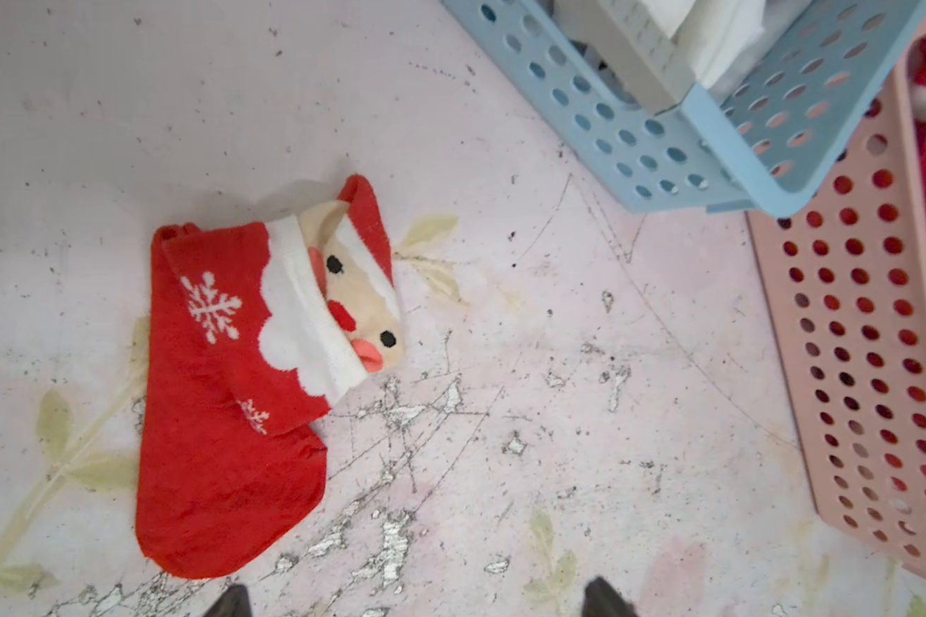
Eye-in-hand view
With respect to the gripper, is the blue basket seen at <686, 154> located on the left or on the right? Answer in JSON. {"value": "right"}
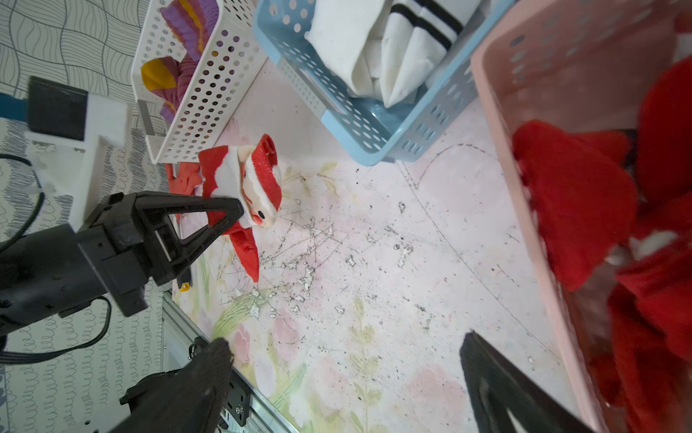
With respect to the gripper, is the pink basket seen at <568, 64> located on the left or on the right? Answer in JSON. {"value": "right"}
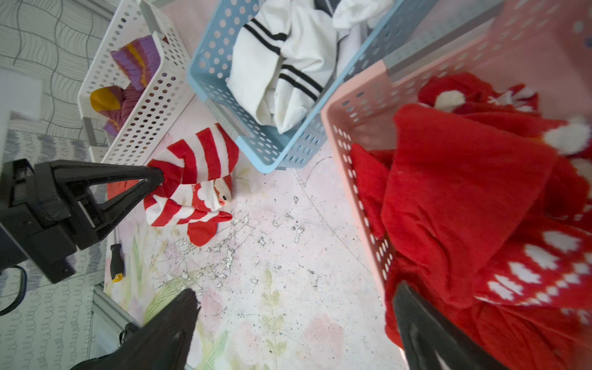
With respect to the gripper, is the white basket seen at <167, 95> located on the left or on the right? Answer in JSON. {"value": "left"}
